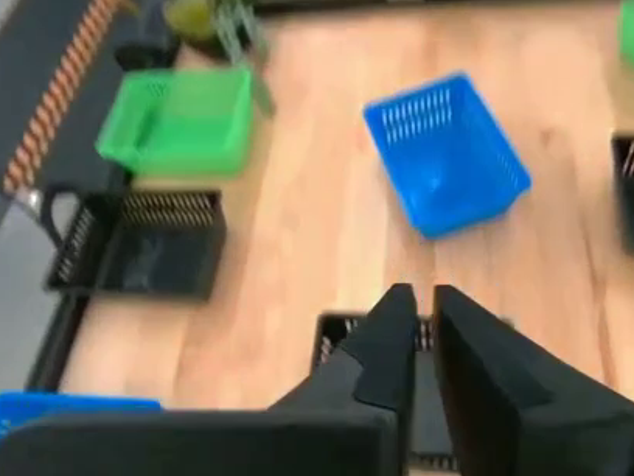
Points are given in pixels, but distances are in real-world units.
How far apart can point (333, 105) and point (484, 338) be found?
539 mm

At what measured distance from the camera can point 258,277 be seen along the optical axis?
0.504m

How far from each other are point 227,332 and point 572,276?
321mm

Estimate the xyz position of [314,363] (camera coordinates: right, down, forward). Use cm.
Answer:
(0.0, 9.8, 40.1)

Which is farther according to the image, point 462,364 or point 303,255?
point 303,255

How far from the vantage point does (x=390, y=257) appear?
0.481 meters

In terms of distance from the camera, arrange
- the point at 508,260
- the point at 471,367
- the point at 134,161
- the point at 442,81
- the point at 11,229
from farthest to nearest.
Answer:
the point at 11,229 → the point at 134,161 → the point at 442,81 → the point at 508,260 → the point at 471,367

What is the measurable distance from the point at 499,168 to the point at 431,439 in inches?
9.95

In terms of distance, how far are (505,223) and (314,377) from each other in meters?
0.441

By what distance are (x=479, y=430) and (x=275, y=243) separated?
45.2 cm

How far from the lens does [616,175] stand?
1.394 feet

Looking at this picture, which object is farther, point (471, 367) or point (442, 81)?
point (442, 81)

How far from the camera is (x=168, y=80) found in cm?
58.4

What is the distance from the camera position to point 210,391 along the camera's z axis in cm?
46.2

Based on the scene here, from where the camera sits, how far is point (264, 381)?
45.4 centimetres

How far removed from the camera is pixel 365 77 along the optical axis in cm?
59.8

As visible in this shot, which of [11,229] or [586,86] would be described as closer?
[586,86]

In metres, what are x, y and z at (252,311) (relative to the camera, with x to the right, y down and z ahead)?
(-0.059, 0.069, 0.489)

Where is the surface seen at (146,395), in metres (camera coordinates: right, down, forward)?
(-0.151, 0.141, 0.475)

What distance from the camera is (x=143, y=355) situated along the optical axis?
1.620 feet

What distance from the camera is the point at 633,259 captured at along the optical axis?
42.2 centimetres

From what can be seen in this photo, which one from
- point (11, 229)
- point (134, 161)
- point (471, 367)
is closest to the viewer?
point (471, 367)

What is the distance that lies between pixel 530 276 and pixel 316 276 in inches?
7.89
